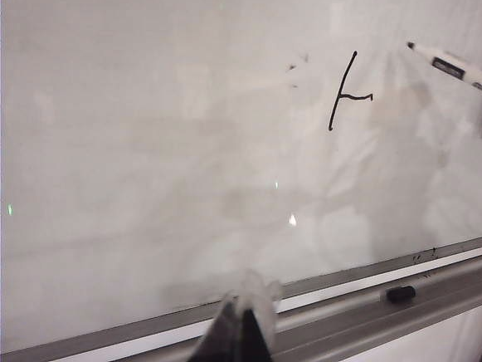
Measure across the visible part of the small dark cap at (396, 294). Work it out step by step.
Actual size: about 3.8 cm
Edges: (385, 296), (415, 293)
Size in pixels = sqrt((415 - 385)^2 + (296 - 293)^2) = 30 px
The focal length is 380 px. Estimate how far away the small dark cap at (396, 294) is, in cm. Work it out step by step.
Depth = focal length * actual size / size in pixels = 380 * 3.8 / 30 = 48.1 cm
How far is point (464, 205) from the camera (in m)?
0.517
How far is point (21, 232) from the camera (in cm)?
26.2
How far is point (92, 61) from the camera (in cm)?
24.2
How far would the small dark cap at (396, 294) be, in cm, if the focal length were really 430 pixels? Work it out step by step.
Depth = focal length * actual size / size in pixels = 430 * 3.8 / 30 = 54.5 cm
